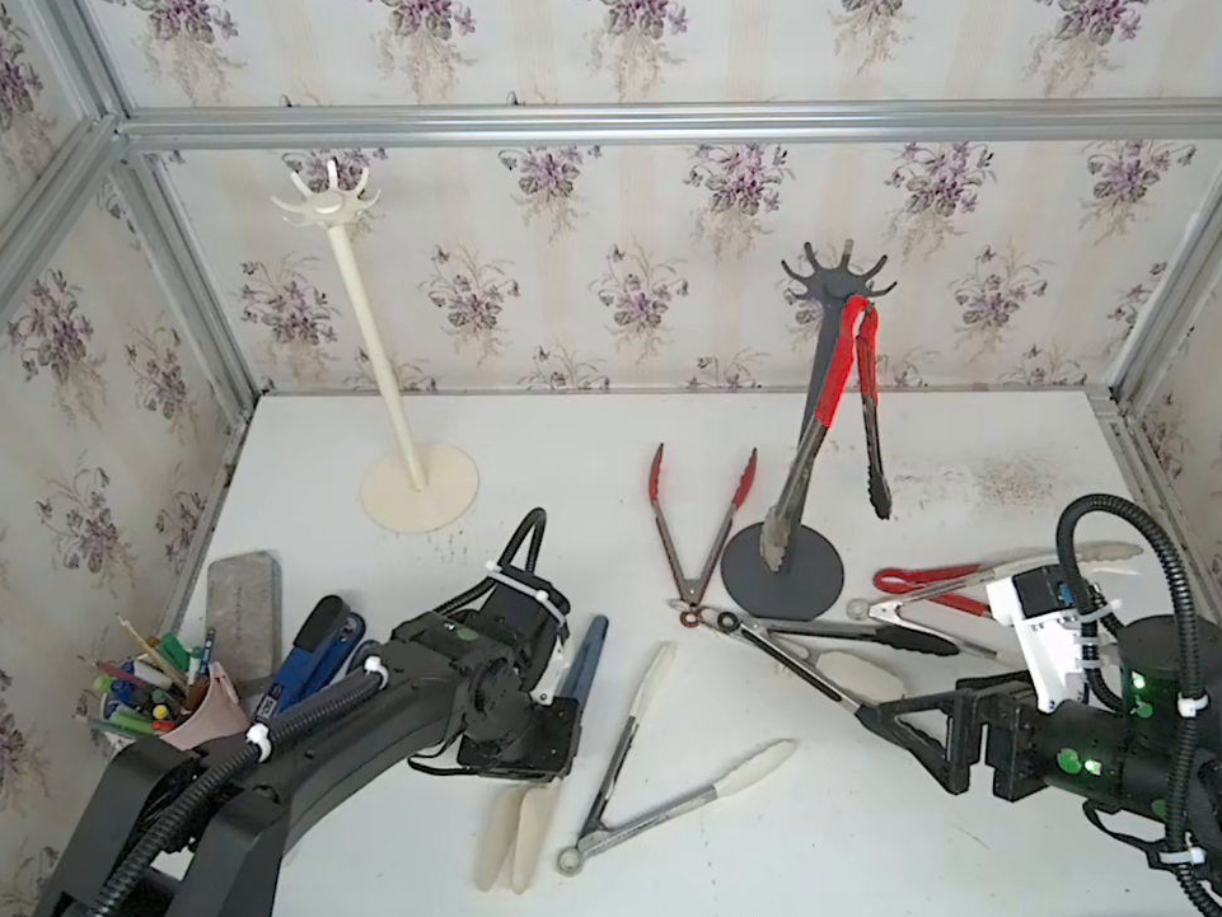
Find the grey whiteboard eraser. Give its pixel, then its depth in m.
(242, 593), 0.996 m
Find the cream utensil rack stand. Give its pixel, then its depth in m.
(411, 486), 1.121 m
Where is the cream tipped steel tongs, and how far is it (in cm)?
(595, 833), 84.5 cm
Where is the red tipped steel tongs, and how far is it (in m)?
(689, 586), 1.025 m
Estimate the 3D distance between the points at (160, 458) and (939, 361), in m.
0.984
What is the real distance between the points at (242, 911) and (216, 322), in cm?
89.4
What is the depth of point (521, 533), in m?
0.766
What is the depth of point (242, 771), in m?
0.469
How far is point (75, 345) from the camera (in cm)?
92.5
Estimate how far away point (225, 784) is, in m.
0.461
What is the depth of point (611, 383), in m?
1.262
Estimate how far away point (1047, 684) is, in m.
0.598
